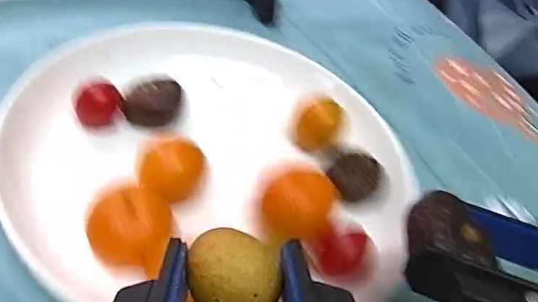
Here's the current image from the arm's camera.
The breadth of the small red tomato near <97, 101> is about 3 cm.
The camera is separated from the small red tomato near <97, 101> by 27 cm.
